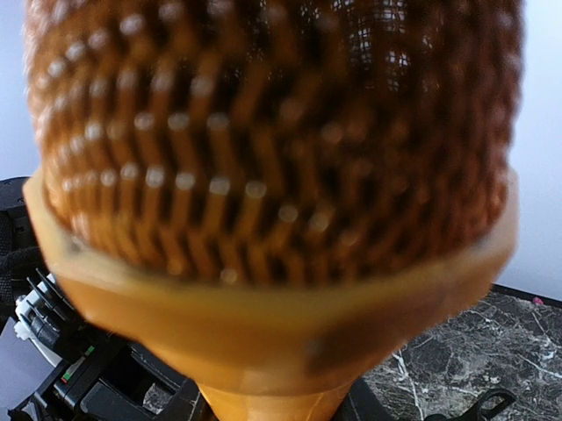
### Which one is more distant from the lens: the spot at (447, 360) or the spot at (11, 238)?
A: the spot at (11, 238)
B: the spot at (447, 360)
B

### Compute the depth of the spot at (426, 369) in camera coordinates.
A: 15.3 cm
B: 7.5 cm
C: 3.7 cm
B

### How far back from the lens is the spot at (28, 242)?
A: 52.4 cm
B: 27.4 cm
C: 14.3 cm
C

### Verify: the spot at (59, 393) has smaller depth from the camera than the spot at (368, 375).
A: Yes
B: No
A

